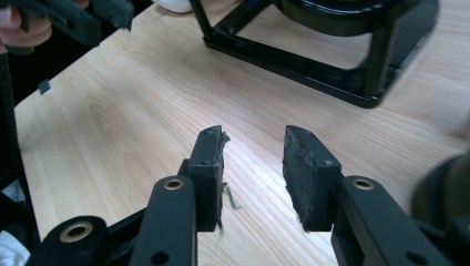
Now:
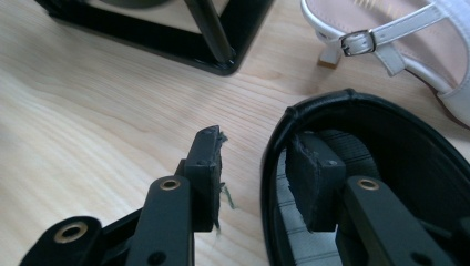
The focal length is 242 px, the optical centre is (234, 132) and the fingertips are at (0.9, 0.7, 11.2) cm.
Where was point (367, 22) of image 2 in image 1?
out of view
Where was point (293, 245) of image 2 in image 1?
out of view
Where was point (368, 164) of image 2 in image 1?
out of view
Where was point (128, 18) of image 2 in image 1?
[274, 48]
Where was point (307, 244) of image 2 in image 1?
out of view
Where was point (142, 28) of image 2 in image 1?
[289, 58]
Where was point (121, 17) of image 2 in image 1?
[268, 47]
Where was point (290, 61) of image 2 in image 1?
[438, 105]
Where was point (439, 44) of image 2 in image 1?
out of view
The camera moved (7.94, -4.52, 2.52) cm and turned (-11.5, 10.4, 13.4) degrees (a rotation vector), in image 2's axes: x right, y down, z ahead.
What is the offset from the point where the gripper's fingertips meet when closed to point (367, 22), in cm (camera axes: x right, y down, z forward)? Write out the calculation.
In image 1: out of view, so can't triangulate
Depth ≈ 12.8 cm
Right of the camera = (x - centre x) · depth / focal length = (367 - 234) · 12.8 / 242 = 7.0 cm
Down from the camera = (y - centre y) · depth / focal length = (22 - 132) · 12.8 / 242 = -5.8 cm
Offset = (right, down, depth) - fingertips = (7.0, -5.8, 12.8) - (0.9, 0.7, 11.2) = (6.1, -6.5, 1.6) cm
Between the fingers? no
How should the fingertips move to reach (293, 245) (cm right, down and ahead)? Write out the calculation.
In image 1: out of view, so can't triangulate
Depth ≈ 15.0 cm
Right of the camera = (x - centre x) · depth / focal length = (293 - 234) · 15.0 / 242 = 3.7 cm
Down from the camera = (y - centre y) · depth / focal length = (245 - 132) · 15.0 / 242 = 7.0 cm
Offset = (right, down, depth) - fingertips = (3.7, 7.0, 15.0) - (0.9, 0.7, 11.2) = (2.8, 6.3, 3.8) cm
Between the fingers? no
